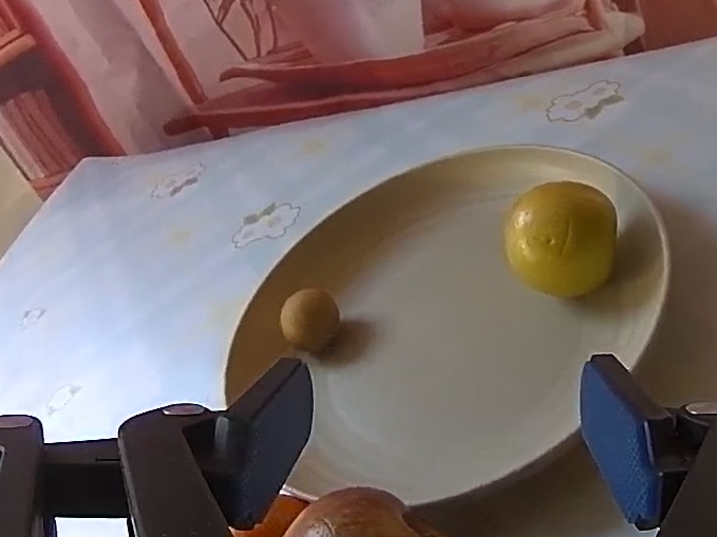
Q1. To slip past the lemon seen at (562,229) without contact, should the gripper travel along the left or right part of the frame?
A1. left

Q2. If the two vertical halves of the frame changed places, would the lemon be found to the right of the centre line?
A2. no

